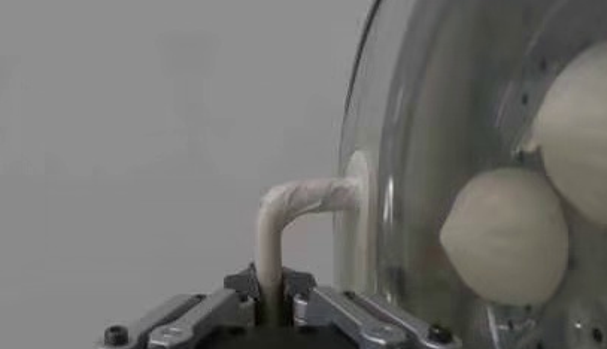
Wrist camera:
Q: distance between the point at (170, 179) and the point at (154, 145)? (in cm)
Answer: around 4.0 cm
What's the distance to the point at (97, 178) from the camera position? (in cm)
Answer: around 49.5 cm
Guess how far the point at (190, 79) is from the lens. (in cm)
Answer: around 51.2 cm
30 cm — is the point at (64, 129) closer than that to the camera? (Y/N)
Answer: N
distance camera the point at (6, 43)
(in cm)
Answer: around 46.8 cm
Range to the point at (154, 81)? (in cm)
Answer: around 50.4 cm
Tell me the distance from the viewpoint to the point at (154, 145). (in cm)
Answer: around 50.7 cm
